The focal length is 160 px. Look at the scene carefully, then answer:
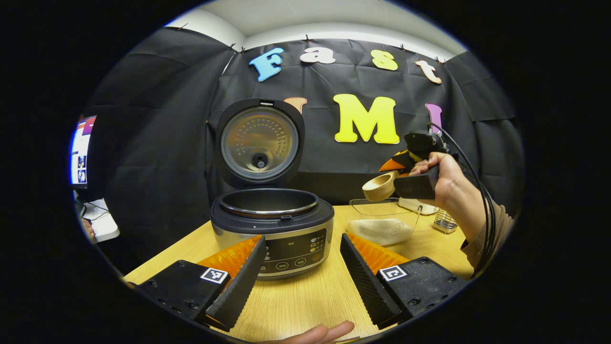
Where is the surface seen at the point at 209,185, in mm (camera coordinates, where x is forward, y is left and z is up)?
(694, 509, -72)

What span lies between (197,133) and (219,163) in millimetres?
559

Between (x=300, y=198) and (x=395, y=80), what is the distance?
0.88 meters

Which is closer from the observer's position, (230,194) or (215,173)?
(230,194)

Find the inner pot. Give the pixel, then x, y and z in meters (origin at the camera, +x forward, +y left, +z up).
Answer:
(268, 201), at (0.338, 0.084, -0.074)

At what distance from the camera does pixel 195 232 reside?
306mm

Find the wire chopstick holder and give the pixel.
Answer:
[445, 220]

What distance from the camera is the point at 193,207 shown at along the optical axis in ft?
2.01

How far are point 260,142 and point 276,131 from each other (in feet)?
0.16

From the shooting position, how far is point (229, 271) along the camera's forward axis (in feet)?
0.23

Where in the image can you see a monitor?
(81, 153)

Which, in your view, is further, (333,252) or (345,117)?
(345,117)

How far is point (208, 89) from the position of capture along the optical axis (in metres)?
0.64

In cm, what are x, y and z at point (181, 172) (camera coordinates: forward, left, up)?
(56.8, 61.3, 0.9)

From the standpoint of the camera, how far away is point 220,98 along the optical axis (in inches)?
27.08

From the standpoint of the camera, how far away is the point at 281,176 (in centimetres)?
37.2

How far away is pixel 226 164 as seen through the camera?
0.991ft

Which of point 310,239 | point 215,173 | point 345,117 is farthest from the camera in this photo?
point 215,173

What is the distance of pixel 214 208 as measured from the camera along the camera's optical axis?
0.20 meters

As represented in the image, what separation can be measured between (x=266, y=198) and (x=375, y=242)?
0.29 metres

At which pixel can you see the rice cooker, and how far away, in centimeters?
(272,229), 16.3 centimeters

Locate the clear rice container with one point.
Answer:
(384, 222)
